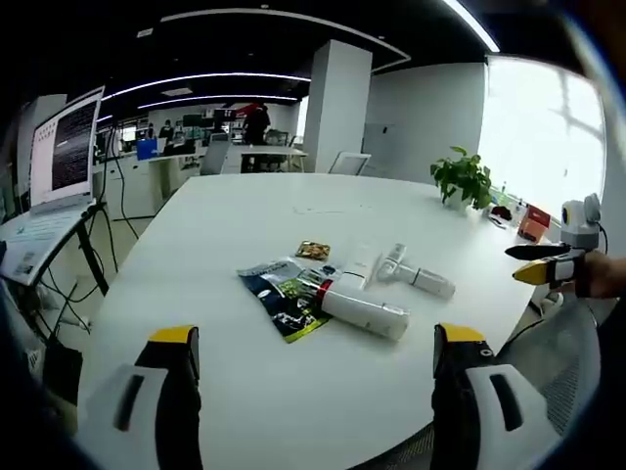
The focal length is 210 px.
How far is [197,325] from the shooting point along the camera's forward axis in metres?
0.224

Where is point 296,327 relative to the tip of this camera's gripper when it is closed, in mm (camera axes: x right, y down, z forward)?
(-25, 71, 127)

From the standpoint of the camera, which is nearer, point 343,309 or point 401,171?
point 343,309

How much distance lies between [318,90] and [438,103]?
177.7 cm

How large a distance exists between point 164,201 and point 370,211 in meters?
2.845

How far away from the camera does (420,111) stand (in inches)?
96.62

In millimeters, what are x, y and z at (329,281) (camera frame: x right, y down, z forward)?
(16, 66, 288)

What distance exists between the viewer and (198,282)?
0.978 feet

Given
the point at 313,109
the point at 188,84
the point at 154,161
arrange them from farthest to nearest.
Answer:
1. the point at 188,84
2. the point at 313,109
3. the point at 154,161

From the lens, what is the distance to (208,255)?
37.0 centimetres

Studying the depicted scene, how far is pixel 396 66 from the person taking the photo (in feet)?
8.454

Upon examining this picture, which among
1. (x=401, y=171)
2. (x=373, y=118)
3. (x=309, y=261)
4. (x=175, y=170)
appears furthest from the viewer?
(x=373, y=118)

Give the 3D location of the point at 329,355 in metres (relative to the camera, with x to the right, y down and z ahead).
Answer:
(0.013, 0.146, 0.219)

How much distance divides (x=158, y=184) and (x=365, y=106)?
3.163 m

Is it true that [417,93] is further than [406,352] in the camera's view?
Yes

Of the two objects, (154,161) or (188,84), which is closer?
(154,161)

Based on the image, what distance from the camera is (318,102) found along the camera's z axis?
8.438 feet

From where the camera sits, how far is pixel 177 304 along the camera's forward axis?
246 millimetres

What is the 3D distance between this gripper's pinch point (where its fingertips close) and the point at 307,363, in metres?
0.129

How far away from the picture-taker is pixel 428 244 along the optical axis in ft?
1.705

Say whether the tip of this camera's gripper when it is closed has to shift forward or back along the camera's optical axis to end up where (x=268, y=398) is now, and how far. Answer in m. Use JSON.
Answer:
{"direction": "forward", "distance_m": 0.035}

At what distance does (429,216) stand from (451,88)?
264.1cm

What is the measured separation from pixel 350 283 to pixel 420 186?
135.9cm

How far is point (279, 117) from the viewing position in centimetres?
596.7

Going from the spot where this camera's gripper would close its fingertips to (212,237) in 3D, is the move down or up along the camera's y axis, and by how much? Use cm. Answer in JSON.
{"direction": "up", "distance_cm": 4.4}

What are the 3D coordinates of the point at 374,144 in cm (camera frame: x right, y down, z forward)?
(103.8, -166.6, 347.4)

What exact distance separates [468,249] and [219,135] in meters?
4.406
